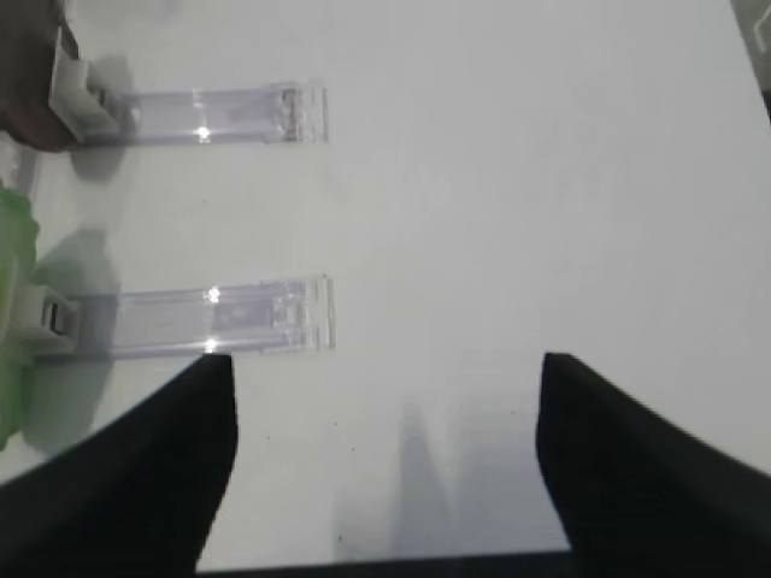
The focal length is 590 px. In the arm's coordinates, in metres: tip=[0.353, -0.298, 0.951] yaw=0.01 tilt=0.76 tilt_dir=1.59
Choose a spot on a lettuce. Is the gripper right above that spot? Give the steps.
Lettuce: at (11, 247)
Spot straight below the gripper: (385, 458)
Error right in the image: about -0.169 m
Error up in the image: about 0.088 m
Image right, in the arm's axes = (cos(yaw), sin(yaw)) = (cos(0.01), sin(0.01)) = (1.000, 0.010)
Image up, in the arm's axes = (-sin(yaw), cos(yaw)) = (-0.010, 1.000)
Move = error right * image right + error up * image up = -0.169 * (1.000, 0.010) + 0.088 * (-0.010, 1.000) = (-0.170, 0.086) m
New position = tip + move = (0.353, -0.298) + (-0.170, 0.086) = (0.183, -0.212) m
Distance to move = sqrt((-0.170)^2 + 0.086^2) = 0.191 m
Lined up (within 0.02 m)? 0.191 >= 0.02, so no
